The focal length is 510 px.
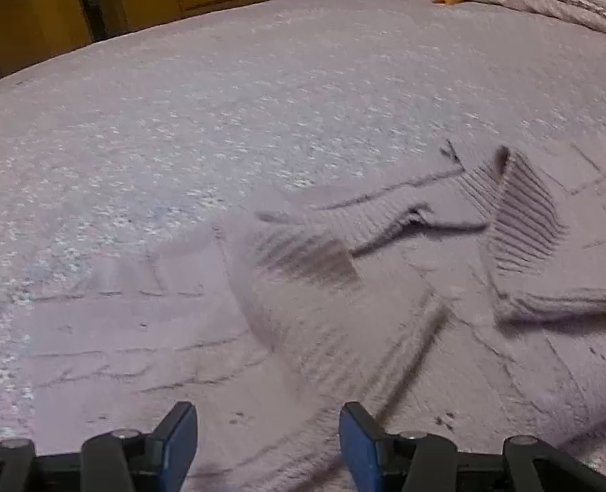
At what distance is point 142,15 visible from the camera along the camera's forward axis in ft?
9.431

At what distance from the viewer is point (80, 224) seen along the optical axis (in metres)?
0.429

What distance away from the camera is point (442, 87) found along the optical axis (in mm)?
570

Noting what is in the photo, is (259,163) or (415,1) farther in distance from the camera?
(415,1)

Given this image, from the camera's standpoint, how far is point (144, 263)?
1.168 ft

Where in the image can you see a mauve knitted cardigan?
[396, 307]

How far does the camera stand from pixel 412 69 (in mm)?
639

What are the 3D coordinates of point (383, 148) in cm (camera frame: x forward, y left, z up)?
(45.6, -7.4, 9.0)

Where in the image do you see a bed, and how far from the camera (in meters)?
(126, 145), 0.568 meters

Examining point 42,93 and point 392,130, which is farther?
point 42,93

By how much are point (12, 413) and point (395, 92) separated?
51.2cm

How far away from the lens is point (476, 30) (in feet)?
2.633

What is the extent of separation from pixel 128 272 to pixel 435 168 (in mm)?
259

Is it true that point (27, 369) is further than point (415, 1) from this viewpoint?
No

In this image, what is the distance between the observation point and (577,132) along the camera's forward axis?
0.440 m

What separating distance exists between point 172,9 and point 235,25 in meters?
2.074

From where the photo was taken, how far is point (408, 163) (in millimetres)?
426

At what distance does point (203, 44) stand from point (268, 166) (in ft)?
2.164

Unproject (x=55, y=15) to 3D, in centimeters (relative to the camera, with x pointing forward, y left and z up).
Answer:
(306.2, 174.1, 171.6)
